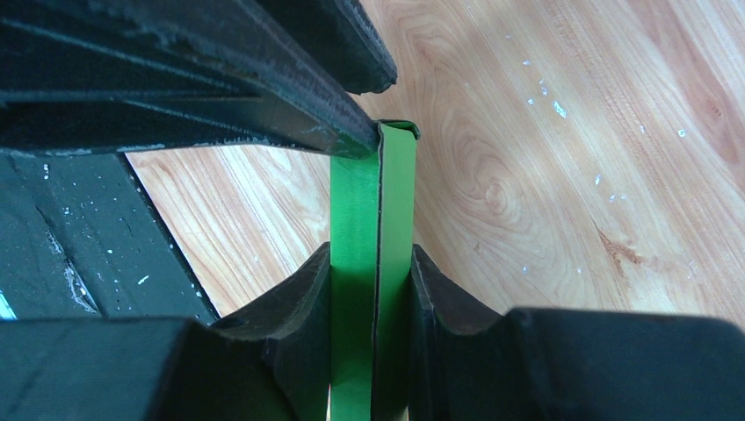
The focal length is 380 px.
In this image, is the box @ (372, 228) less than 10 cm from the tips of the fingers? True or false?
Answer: true
